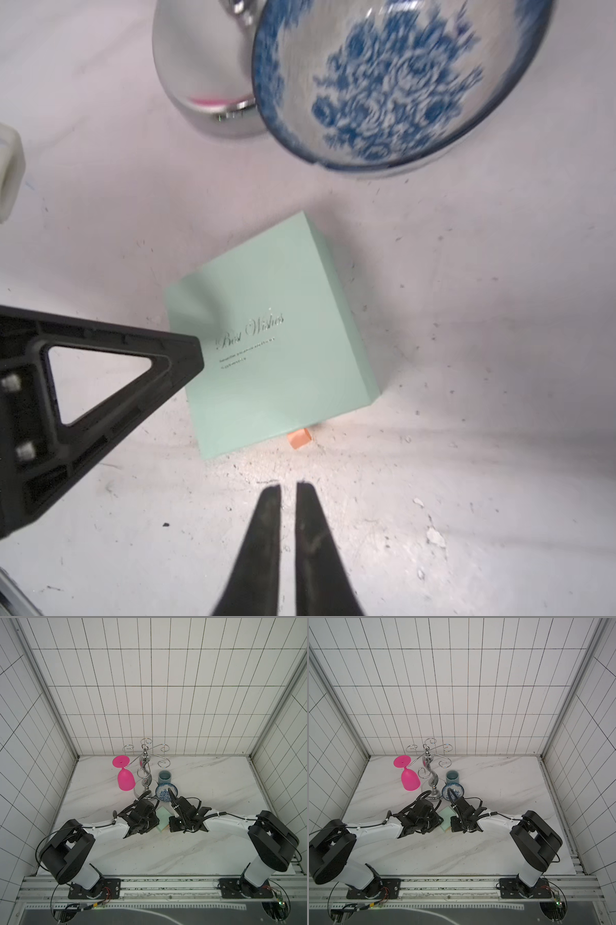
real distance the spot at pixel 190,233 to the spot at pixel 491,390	20.9 cm
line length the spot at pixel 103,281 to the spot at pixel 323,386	21.8 cm
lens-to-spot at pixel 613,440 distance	15.9 cm
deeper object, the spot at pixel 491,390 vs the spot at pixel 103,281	the spot at pixel 103,281
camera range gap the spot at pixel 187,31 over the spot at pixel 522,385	6.2 cm
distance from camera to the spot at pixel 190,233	24.6 cm
